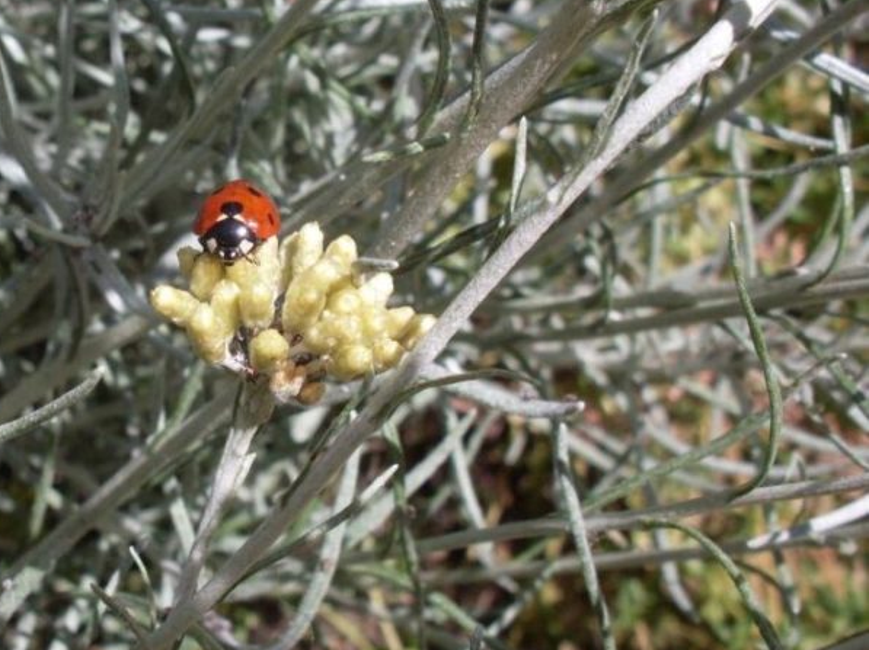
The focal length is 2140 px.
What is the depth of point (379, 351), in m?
0.131
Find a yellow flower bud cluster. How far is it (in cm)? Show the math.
Position in the image: (293, 313)
Endpoints: (150, 295), (427, 330)
Size in the image = √((427 - 150)² + (330 - 295)²) = 279 px
Real size ≈ 1.7 cm
Distance = focal length × real size / size in the image = 2140 × 1.7 / 279 = 13.0 cm
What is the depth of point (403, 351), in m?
0.133
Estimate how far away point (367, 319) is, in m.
0.130
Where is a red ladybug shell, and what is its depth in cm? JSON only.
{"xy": [236, 220], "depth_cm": 14.8}
